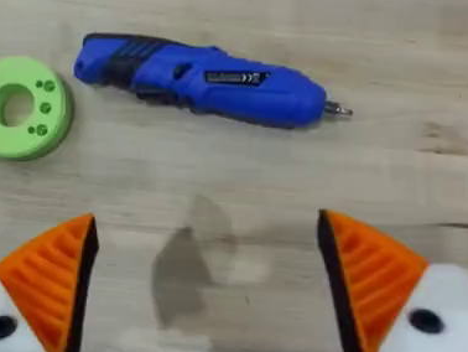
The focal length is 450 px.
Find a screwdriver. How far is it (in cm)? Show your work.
Position in the image: (198, 79)
Opposite edges: (78, 55), (342, 106)
Size in pixels = sqrt((342 - 78)**2 + (106 - 55)**2) = 269 px
Actual size ~ 22.1 cm
Depth = focal length * actual size / size in pixels = 450 * 22.1 / 269 = 37.0 cm
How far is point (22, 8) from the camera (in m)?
0.410
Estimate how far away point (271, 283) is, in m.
0.368
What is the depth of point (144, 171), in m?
0.385
